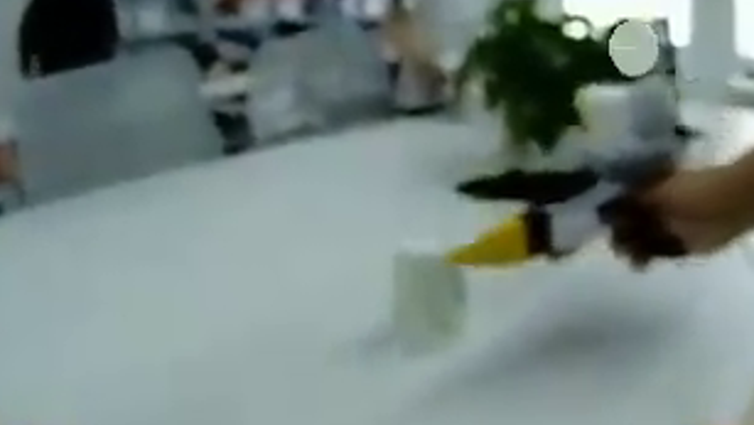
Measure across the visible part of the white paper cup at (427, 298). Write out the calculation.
Physical size: about 5.7 cm
Edge pixels: (394, 298), (465, 298)
Size in pixels = 465 - 394 = 71 px
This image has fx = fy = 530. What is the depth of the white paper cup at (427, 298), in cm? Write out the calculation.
Distance = focal length * physical size / size in pixels = 530 * 5.7 / 71 = 42.5 cm
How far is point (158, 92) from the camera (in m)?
1.070
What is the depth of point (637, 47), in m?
0.735
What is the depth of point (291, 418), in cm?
34.4
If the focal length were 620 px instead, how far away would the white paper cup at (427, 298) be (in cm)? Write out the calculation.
Distance = focal length * physical size / size in pixels = 620 * 5.7 / 71 = 49.8 cm
